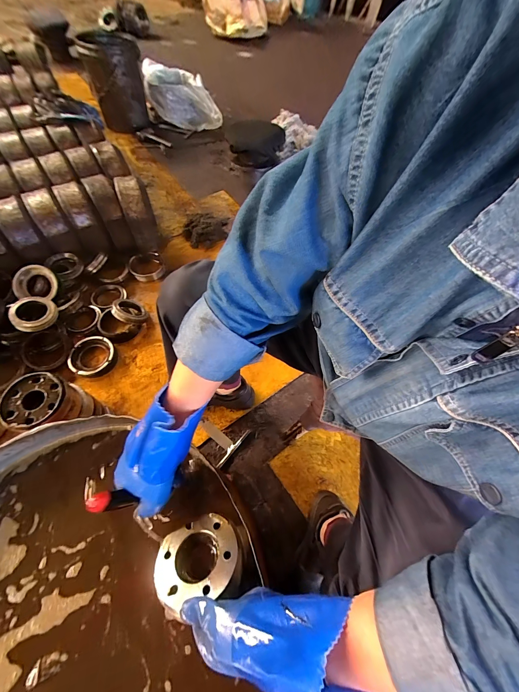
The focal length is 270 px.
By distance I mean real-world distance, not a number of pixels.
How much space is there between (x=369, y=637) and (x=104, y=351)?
0.851m

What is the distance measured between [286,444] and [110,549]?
1.539ft

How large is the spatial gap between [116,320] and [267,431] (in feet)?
1.923

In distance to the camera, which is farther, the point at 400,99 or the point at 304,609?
the point at 304,609

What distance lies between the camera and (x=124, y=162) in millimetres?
914

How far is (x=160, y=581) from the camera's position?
1.206ft

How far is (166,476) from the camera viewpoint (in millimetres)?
343

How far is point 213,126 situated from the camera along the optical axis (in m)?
1.060

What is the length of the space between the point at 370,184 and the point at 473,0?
80mm

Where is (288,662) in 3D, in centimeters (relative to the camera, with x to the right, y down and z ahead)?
(2.6, 28.0, 23.7)

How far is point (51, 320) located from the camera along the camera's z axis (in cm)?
78.2

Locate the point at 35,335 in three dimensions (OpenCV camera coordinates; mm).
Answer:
(-659, -31, 786)

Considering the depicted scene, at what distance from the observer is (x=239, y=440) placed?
2.476ft

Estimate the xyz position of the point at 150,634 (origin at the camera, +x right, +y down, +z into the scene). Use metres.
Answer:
(-0.147, 0.388, 0.360)

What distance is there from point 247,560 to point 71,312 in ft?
2.729

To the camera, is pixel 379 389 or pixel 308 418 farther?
pixel 308 418

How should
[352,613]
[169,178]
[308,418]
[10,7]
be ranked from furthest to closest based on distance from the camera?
[10,7], [169,178], [308,418], [352,613]

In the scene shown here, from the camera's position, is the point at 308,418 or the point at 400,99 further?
the point at 308,418

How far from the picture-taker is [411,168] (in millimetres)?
160

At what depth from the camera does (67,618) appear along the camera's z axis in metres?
0.360

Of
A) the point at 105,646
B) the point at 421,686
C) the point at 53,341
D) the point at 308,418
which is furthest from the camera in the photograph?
the point at 53,341

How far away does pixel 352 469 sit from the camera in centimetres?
74.6

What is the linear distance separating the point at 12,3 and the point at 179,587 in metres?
2.979
